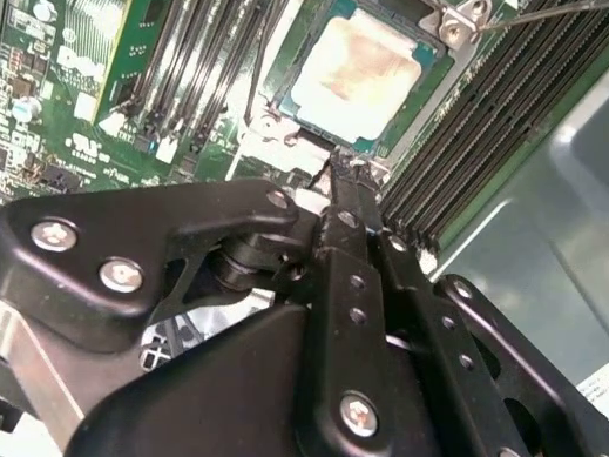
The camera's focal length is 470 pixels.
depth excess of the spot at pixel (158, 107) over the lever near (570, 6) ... 1.1 inches
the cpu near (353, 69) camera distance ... 7.2 inches
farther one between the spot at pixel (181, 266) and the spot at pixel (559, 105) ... the spot at pixel (559, 105)
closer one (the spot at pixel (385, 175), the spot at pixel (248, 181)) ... the spot at pixel (248, 181)
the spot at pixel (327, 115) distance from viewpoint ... 7.7 inches
